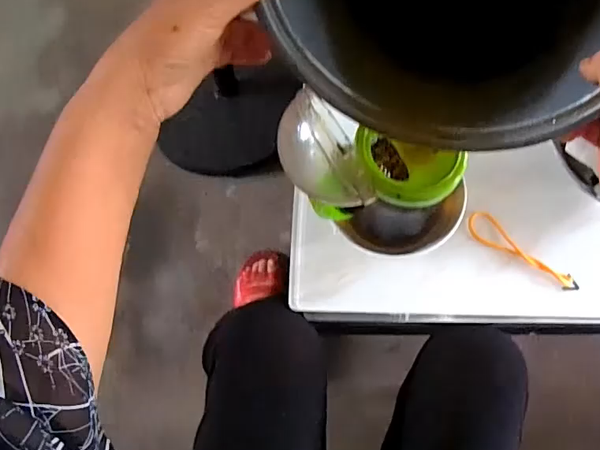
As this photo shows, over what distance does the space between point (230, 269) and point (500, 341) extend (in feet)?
1.957

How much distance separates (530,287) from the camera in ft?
1.490

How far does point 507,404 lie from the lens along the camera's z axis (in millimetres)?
420

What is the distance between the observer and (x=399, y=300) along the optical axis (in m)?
0.462

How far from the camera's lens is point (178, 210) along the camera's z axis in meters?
0.971

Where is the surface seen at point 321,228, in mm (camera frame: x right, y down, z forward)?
(22, 3, 483)

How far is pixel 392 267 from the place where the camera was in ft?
1.553

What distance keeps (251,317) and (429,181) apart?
0.237 meters

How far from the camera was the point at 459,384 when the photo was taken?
419mm

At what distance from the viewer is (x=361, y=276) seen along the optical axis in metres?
0.472

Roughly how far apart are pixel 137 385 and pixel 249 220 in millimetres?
402

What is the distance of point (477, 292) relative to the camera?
1.496ft

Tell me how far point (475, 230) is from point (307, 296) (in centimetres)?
18.2

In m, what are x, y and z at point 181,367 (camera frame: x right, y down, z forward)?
(-0.241, 0.271, 0.915)

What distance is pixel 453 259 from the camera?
18.46 inches

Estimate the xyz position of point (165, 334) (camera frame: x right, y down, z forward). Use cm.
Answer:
(-27.3, 20.5, 92.6)
